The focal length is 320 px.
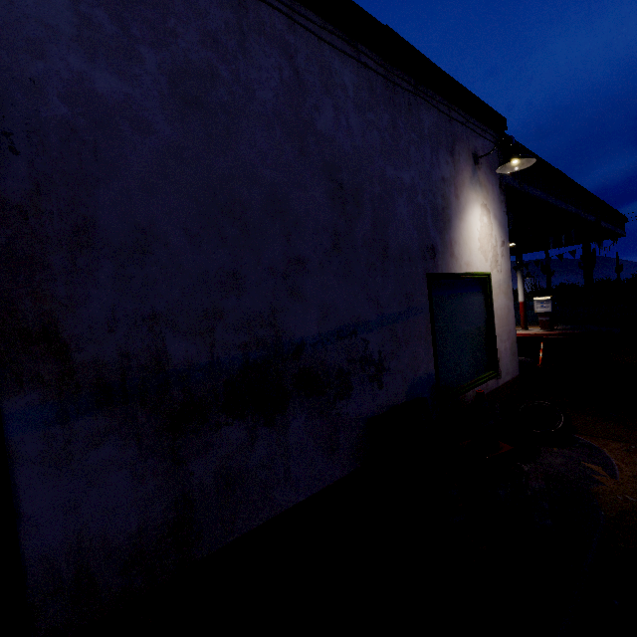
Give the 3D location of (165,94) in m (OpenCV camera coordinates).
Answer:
(-0.94, -1.37, 1.95)

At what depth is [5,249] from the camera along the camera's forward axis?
1.48 metres

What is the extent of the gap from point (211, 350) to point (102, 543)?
1.14 m

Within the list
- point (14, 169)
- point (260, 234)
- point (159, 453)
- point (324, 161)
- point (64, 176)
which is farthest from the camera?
point (324, 161)

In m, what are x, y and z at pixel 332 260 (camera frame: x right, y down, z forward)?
(0.13, -0.51, 2.79)

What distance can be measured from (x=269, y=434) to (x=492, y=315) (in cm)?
398

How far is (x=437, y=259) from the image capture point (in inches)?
153

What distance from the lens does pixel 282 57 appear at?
2518 millimetres

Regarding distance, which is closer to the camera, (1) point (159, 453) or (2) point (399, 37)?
(1) point (159, 453)

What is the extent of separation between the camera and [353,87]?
120 inches

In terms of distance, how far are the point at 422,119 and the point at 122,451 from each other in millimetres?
4365

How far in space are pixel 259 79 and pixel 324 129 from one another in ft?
2.15

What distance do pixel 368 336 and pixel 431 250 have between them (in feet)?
5.00

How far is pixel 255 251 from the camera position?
230 centimetres

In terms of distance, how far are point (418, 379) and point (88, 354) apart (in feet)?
9.93

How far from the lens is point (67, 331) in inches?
63.3

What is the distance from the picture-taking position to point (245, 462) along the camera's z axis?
2.20 m

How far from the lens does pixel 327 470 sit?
2664 mm

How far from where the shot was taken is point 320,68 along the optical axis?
9.11 feet

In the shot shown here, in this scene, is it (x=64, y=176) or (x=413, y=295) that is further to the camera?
(x=413, y=295)

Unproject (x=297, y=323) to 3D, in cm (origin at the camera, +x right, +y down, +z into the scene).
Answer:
(-17, 4, 252)

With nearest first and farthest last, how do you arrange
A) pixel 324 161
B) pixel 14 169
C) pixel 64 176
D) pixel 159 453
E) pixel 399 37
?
pixel 14 169 → pixel 64 176 → pixel 159 453 → pixel 324 161 → pixel 399 37

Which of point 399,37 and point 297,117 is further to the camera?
point 399,37
